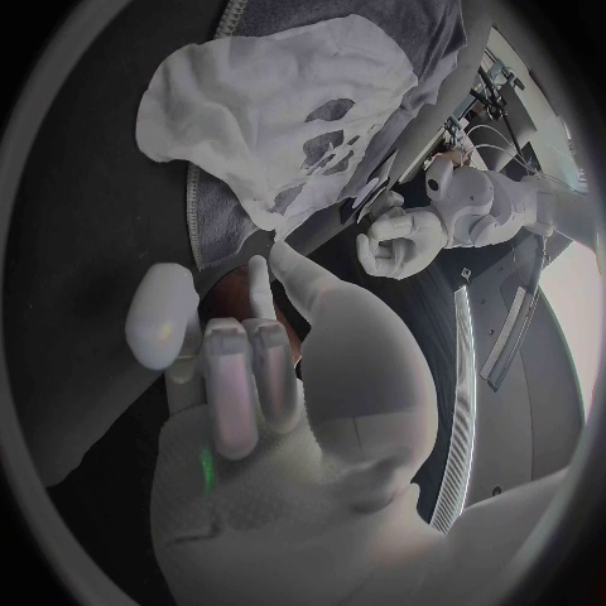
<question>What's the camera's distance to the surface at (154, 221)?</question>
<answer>6.9 cm.</answer>
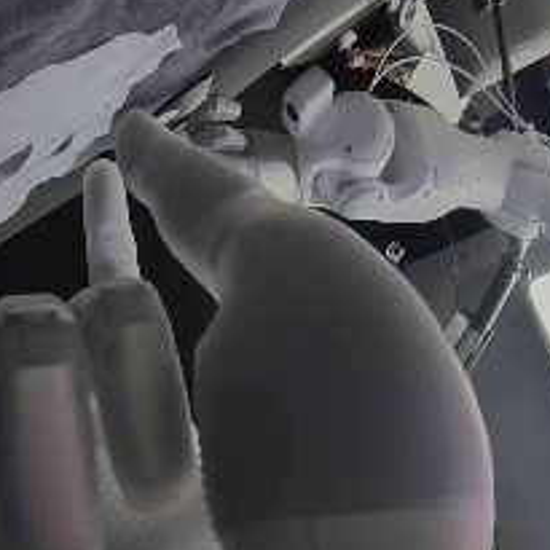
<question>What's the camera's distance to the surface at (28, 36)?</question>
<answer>9.7 cm.</answer>
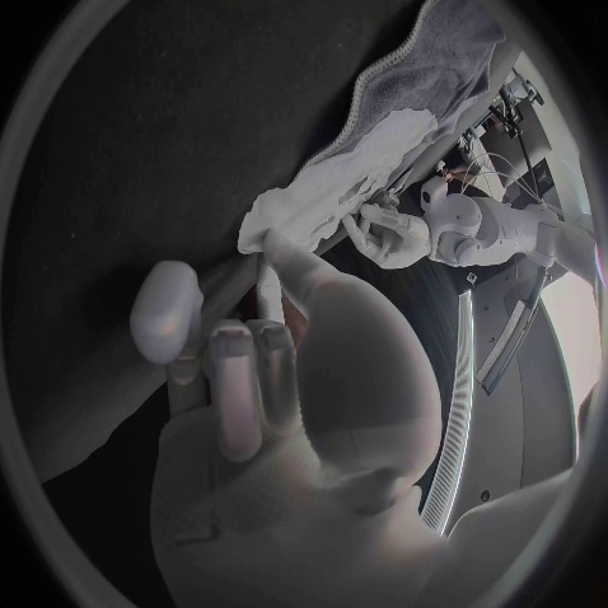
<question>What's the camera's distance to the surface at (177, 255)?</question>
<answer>7.2 cm.</answer>
